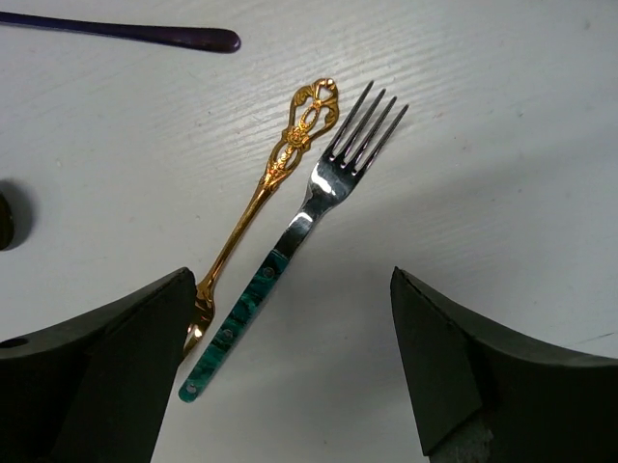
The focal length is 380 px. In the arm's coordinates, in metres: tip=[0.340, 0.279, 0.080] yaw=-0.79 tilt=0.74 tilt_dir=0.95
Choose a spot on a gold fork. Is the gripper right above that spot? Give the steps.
Gold fork: pixel (275, 169)
Where the gripper would land: (315, 248)
Error right in the image ≈ -0.023 m
Error up in the image ≈ 0.044 m
Image right, in the arm's axes = (cos(yaw), sin(yaw)) = (cos(-0.79), sin(-0.79)) = (0.704, -0.710)
Image up, in the arm's axes = (-sin(yaw), cos(yaw)) = (0.710, 0.704)
Move = error right * image right + error up * image up = -0.023 * (0.704, -0.710) + 0.044 * (0.710, 0.704) = (0.015, 0.047) m
Goal = tip + move = (0.340, 0.279) + (0.015, 0.047) = (0.355, 0.326) m
Length of the move = sqrt(0.015^2 + 0.047^2) = 0.049 m
Lined up (within 0.02 m)? 0.049 >= 0.02, so no
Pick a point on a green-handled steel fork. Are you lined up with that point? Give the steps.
Green-handled steel fork: pixel (294, 242)
Where the gripper would land: (315, 248)
Error right in the image ≈ -0.012 m
Error up in the image ≈ 0.003 m
Image right, in the arm's axes = (cos(yaw), sin(yaw)) = (cos(-0.79), sin(-0.79)) = (0.704, -0.710)
Image up, in the arm's axes = (-sin(yaw), cos(yaw)) = (0.710, 0.704)
Move = error right * image right + error up * image up = -0.012 * (0.704, -0.710) + 0.003 * (0.710, 0.704) = (-0.006, 0.011) m
Goal = tip + move = (0.340, 0.279) + (-0.006, 0.011) = (0.334, 0.290) m
Length of the move = sqrt((-0.006)^2 + 0.011^2) = 0.013 m
Lined up (within 0.02 m)? 0.013 < 0.02, so yes
